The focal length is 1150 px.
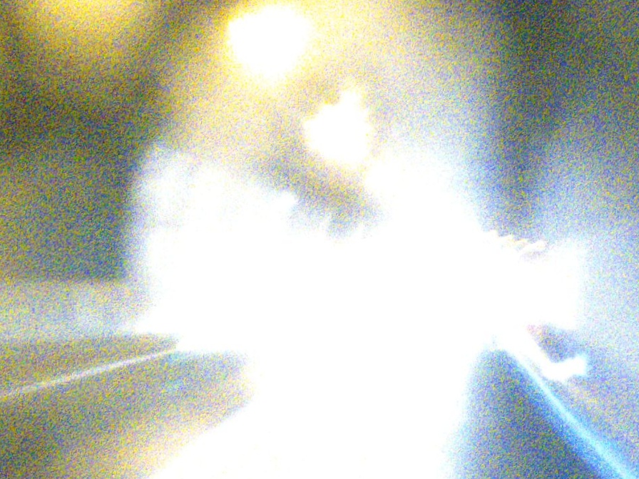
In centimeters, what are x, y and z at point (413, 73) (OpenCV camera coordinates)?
(169, -284, 2068)

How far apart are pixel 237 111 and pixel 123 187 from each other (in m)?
3.30

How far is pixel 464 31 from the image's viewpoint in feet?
56.2

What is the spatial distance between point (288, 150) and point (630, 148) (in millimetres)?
16313

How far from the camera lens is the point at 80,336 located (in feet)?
83.1

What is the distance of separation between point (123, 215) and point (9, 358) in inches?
268

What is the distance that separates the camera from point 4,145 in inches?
993

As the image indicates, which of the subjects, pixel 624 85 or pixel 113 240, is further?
pixel 113 240

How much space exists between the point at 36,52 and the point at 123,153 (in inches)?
319

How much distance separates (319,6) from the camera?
15723 millimetres

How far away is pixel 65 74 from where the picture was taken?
69.0 ft

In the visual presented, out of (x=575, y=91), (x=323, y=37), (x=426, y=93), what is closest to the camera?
(x=323, y=37)

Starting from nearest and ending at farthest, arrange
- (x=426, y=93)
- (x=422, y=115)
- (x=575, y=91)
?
(x=575, y=91) < (x=426, y=93) < (x=422, y=115)

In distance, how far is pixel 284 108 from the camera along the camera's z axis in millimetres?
25544

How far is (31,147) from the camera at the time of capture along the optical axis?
26688 mm

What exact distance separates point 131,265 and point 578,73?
11800 millimetres

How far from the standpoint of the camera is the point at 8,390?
1530 centimetres

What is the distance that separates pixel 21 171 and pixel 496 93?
36.1ft

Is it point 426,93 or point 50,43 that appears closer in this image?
point 50,43

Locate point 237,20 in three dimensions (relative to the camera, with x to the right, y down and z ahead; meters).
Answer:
(-1.09, -2.80, 15.74)

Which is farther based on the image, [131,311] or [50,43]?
[131,311]

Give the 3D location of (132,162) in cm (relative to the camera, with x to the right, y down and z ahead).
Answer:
(-425, -166, 2701)

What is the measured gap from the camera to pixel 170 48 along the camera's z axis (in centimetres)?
1843
